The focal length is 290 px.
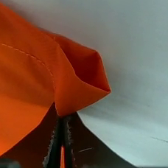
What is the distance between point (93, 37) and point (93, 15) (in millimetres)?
11

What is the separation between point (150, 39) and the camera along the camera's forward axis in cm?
13.1

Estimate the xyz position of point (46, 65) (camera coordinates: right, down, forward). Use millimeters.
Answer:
(-20, -10, 149)

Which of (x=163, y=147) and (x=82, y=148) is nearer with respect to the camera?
(x=82, y=148)

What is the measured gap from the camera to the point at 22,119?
0.560ft

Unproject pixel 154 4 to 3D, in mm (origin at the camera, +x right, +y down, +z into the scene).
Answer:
(29, -34, 122)

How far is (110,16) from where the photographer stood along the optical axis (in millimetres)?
129

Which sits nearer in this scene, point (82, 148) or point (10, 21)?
point (82, 148)

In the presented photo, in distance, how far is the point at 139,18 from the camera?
0.416ft

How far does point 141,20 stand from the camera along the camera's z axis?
0.13 meters

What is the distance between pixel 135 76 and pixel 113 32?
0.03 meters

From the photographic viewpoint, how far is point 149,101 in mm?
150

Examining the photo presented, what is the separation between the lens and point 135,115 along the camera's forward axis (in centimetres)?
15.7

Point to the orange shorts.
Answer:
(79,74)

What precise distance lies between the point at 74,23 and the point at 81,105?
3.9 centimetres

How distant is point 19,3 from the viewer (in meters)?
0.14

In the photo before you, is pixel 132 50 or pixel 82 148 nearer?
pixel 82 148
